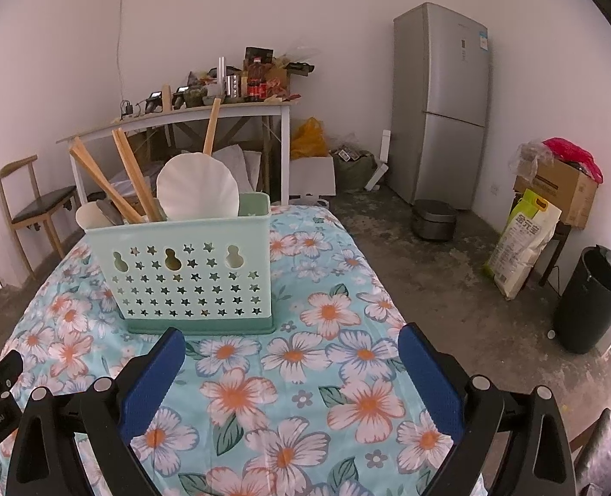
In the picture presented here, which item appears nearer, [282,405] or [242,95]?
[282,405]

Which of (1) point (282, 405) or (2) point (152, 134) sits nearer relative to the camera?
(1) point (282, 405)

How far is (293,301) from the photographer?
31.7 cm

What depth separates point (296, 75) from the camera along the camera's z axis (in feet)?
5.988

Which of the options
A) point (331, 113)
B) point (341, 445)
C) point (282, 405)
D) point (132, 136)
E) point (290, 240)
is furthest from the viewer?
point (331, 113)

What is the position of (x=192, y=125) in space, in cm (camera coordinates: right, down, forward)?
(-87.1, -97.6, 179.7)

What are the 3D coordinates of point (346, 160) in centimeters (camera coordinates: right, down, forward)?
(31.6, -67.0, 194.1)

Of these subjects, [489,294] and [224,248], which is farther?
[489,294]

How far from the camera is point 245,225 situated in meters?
0.213

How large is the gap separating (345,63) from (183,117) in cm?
158.2

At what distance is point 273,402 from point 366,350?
0.352 feet

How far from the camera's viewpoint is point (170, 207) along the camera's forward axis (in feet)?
0.638

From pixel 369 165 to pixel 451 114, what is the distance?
0.800 m

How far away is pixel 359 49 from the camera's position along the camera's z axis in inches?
68.15

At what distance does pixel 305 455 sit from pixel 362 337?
13.9 centimetres

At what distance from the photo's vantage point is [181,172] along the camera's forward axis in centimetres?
17.9

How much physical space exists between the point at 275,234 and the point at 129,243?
0.250 meters

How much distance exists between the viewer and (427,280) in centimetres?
118.0

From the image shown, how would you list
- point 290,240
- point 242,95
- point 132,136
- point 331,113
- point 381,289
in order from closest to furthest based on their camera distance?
point 381,289, point 290,240, point 242,95, point 132,136, point 331,113

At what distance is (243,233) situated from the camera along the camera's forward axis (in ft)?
0.710

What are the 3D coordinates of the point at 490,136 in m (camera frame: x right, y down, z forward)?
(1.485, -0.893, 1.593)

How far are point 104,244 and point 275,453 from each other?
0.783 ft

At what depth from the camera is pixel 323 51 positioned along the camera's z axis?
1.732 meters
